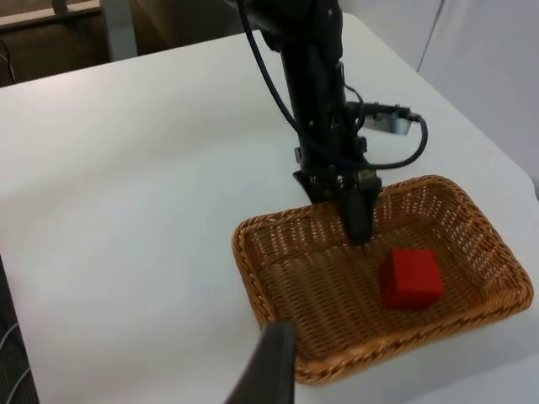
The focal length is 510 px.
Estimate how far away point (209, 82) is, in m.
0.818
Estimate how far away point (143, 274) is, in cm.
58.9
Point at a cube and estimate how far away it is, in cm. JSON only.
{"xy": [410, 278], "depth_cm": 54.0}
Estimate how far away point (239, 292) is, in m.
0.586
